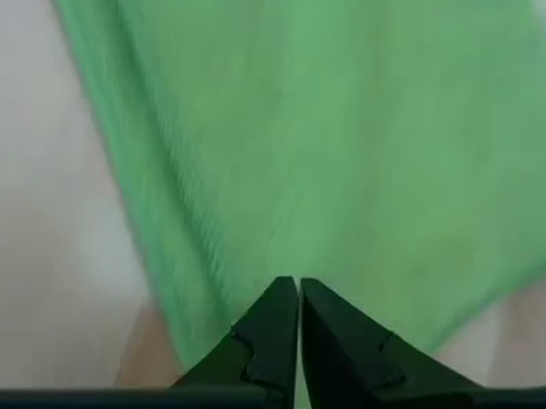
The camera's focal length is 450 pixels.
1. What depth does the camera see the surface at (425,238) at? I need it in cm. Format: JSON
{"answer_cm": 16.0}
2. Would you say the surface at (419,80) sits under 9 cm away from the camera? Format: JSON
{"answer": false}
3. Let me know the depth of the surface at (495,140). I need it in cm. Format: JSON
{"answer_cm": 18.7}
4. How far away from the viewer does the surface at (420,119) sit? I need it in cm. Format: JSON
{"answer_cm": 16.7}
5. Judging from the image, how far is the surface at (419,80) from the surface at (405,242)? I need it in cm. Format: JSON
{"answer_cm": 6.1}
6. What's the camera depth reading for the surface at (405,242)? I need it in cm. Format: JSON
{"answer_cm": 15.5}
